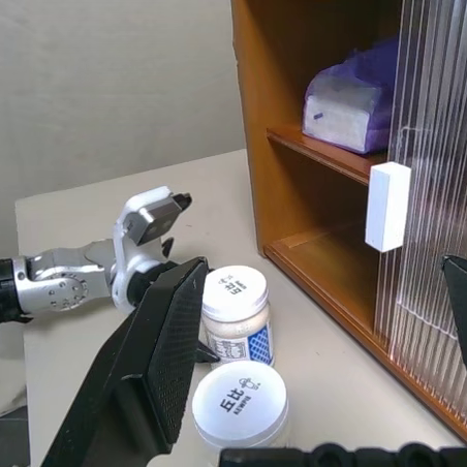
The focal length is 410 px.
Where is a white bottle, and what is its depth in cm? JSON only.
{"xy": [241, 398], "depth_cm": 21.4}
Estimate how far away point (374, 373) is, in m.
0.320
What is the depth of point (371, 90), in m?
0.299
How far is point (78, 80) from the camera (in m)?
0.843
